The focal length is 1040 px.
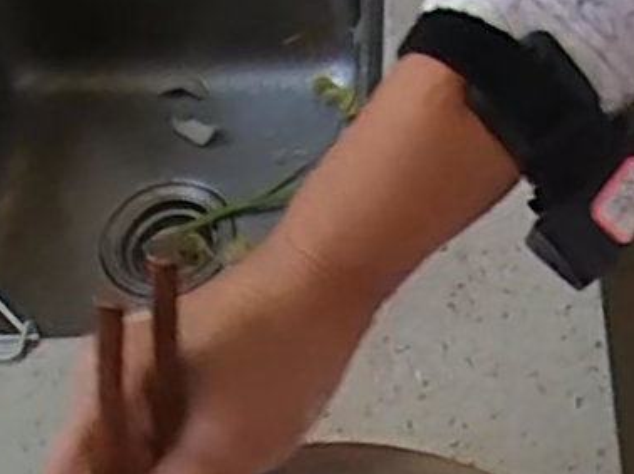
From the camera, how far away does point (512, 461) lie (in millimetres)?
515

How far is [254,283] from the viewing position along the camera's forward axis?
0.340m

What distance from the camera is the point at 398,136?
333 mm

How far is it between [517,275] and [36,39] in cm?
57.4

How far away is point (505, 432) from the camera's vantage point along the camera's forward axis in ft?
1.715

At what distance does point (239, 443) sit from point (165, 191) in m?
0.666

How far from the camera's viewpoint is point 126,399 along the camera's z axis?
1.033 feet

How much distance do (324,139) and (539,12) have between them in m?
0.629

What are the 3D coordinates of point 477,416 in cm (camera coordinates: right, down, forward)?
(8.1, 9.0, 52.8)

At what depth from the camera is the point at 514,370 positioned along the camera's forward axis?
1.767ft

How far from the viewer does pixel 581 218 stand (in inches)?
14.11

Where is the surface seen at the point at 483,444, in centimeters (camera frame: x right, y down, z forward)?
(8.3, 10.3, 52.0)

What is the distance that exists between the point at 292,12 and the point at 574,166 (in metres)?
0.613

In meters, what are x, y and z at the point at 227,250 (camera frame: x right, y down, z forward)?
(-0.075, 0.011, 0.909)

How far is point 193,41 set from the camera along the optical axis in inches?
38.33

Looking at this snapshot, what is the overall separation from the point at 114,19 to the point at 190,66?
80 mm

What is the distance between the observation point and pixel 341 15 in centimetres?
90.2
